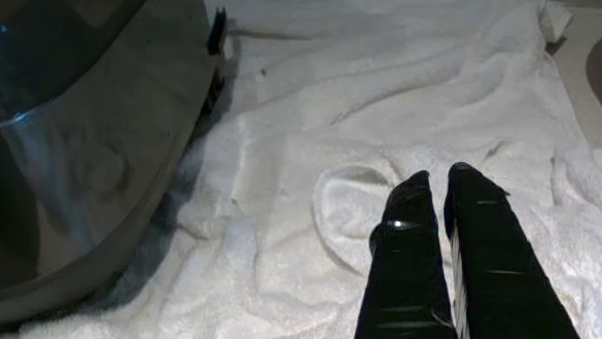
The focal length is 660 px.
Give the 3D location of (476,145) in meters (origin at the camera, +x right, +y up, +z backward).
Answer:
(0.121, 0.016, -0.445)

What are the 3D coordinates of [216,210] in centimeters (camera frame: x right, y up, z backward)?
(-5.1, -2.7, -42.6)

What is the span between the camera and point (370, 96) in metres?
0.507

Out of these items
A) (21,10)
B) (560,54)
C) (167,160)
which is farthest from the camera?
(560,54)

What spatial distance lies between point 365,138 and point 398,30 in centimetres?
14.2

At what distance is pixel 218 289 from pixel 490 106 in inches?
9.76

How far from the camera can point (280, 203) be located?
0.430 m

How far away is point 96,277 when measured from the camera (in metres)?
0.352

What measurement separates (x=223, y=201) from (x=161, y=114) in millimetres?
78

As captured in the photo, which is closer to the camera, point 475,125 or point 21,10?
point 21,10

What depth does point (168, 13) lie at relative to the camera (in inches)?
15.69

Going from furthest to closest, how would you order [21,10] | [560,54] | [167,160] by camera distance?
[560,54] → [167,160] → [21,10]

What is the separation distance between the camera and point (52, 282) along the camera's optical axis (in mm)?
333

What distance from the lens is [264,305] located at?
36.2 cm

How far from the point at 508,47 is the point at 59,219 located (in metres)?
0.381

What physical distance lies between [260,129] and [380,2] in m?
0.205

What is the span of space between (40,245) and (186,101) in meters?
0.137

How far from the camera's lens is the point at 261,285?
0.379m

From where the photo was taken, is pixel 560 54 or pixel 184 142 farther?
pixel 560 54

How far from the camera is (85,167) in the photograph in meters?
0.319

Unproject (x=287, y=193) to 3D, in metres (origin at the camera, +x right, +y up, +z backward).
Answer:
(-0.008, -0.016, -0.436)

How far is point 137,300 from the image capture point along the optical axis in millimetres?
378

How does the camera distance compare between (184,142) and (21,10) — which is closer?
(21,10)
